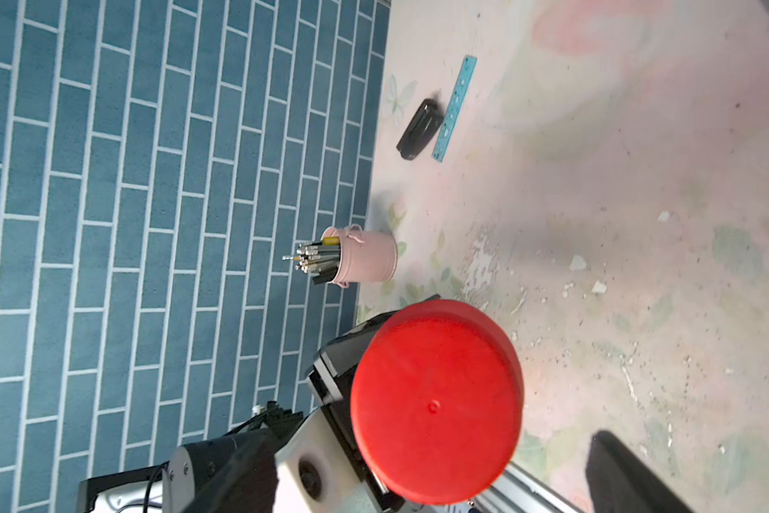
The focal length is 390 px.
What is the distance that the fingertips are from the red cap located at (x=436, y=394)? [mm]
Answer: 49 mm
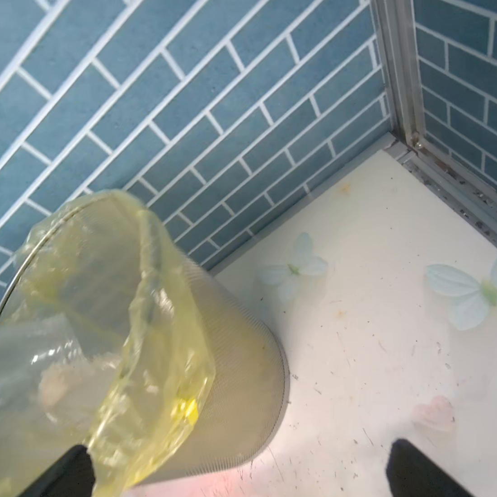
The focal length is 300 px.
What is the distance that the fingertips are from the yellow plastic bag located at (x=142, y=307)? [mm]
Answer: 117 mm
